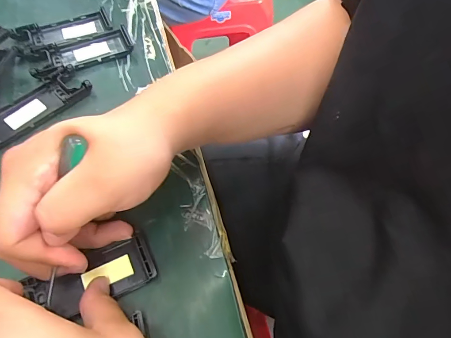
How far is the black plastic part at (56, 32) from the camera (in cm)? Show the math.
Opposite edges: (0, 43), (108, 19)
Real size ≈ 12.0 cm
Apparent size = √((108 - 0)² + (43 - 19)²) = 111 px
Focal length ≈ 350 px
Depth = focal length · real size / apparent size = 350 · 12.0 / 111 = 37.8 cm
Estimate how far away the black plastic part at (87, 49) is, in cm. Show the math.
Opposite edges: (29, 72), (130, 39)
Real size ≈ 11.0 cm
Apparent size = √((130 - 29)² + (72 - 39)²) = 106 px
Depth = focal length · real size / apparent size = 350 · 11.0 / 106 = 36.3 cm
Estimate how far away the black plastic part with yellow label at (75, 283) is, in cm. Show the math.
Opposite edges: (27, 298), (147, 244)
Real size ≈ 9.4 cm
Apparent size = √((147 - 27)² + (298 - 244)²) = 132 px
Depth = focal length · real size / apparent size = 350 · 9.4 / 132 = 24.9 cm
